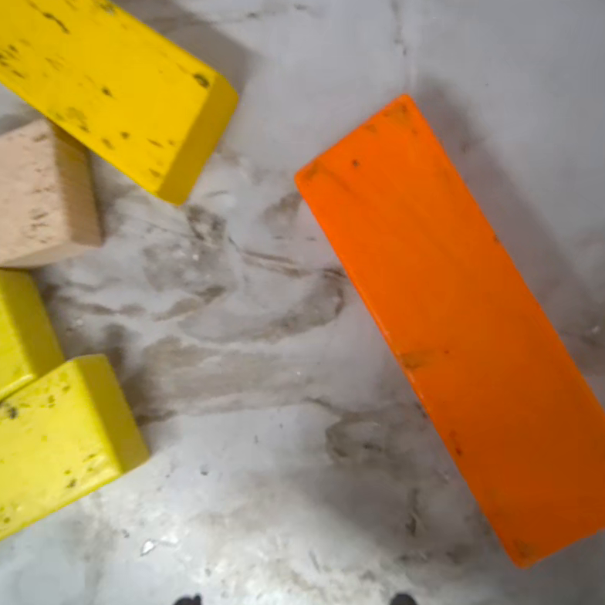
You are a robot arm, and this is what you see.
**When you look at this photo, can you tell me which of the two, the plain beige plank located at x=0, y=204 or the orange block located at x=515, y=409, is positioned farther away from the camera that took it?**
plain beige plank

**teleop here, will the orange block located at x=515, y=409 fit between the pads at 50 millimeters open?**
Yes.

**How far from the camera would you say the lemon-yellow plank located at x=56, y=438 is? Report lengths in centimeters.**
12.8

